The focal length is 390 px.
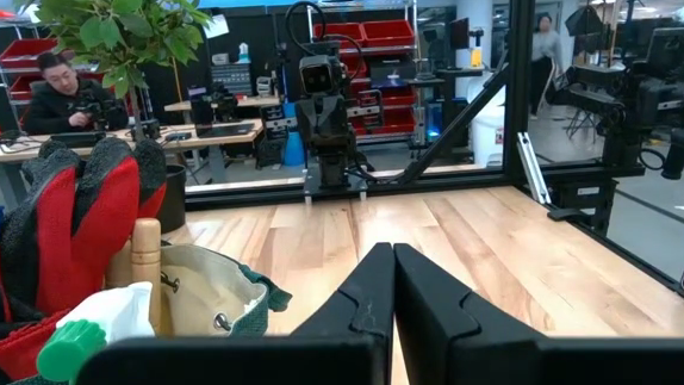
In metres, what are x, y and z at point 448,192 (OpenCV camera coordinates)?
(0.212, 0.000, 0.758)

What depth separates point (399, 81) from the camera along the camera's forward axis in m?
4.511

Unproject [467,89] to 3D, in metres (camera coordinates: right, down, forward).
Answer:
(1.325, -1.077, 4.004)

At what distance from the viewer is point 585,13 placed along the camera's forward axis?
476.5 centimetres

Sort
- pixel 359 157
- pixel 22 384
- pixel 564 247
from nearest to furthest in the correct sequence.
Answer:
1. pixel 22 384
2. pixel 564 247
3. pixel 359 157

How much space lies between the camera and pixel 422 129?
4561 millimetres

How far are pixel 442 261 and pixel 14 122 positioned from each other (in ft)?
18.550

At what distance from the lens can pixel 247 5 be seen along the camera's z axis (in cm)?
472.0

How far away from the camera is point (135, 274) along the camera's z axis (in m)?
0.243

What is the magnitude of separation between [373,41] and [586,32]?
110.31 inches

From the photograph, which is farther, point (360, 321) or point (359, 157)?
point (359, 157)

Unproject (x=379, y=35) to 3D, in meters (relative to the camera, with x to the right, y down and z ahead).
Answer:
(0.456, -1.891, 4.634)

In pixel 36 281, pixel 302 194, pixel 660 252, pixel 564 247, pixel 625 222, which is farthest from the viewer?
pixel 625 222

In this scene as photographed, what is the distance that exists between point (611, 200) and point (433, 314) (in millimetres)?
896

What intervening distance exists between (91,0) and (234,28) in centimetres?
463.2

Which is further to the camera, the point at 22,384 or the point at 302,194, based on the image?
the point at 302,194

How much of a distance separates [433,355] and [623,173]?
0.912 m

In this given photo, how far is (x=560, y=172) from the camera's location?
0.762 m

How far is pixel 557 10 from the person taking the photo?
5.167 m

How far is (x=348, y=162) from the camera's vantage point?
81.4 centimetres

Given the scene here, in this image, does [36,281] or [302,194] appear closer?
[36,281]

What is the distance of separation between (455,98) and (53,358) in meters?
4.337

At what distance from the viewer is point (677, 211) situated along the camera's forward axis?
2.607 metres
